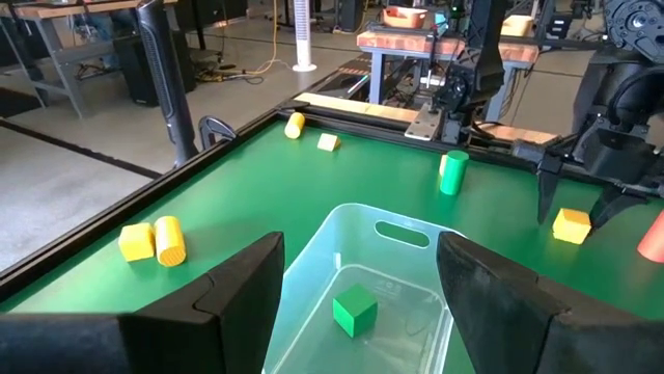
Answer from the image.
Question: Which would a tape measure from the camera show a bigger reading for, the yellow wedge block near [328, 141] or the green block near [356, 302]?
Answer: the yellow wedge block

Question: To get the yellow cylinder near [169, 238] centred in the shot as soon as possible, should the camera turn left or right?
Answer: left

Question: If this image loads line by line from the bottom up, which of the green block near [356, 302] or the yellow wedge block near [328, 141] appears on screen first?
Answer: the green block

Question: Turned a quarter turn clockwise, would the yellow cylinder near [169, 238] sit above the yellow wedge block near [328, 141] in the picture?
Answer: yes

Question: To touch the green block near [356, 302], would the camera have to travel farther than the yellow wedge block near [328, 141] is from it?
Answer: no

